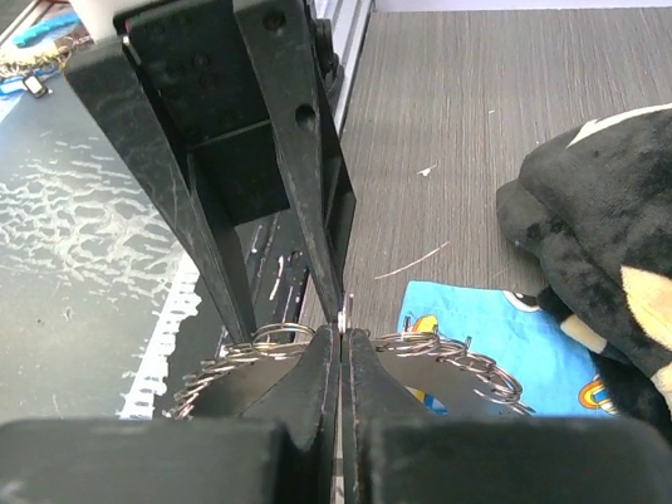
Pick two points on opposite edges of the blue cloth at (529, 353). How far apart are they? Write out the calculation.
Physical size ≈ 18.3 cm
Endpoints: (412, 281), (609, 402)
Apparent size = √((609 − 412)² + (402 − 281)²) = 231 px
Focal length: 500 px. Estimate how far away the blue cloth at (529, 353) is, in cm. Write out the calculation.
Depth = focal length × physical size / apparent size = 500 × 18.3 / 231 = 39.6 cm
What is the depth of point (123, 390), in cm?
42.0
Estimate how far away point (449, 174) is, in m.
0.522
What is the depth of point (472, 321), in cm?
41.8
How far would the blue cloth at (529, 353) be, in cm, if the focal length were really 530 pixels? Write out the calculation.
Depth = focal length × physical size / apparent size = 530 × 18.3 / 231 = 42.0 cm
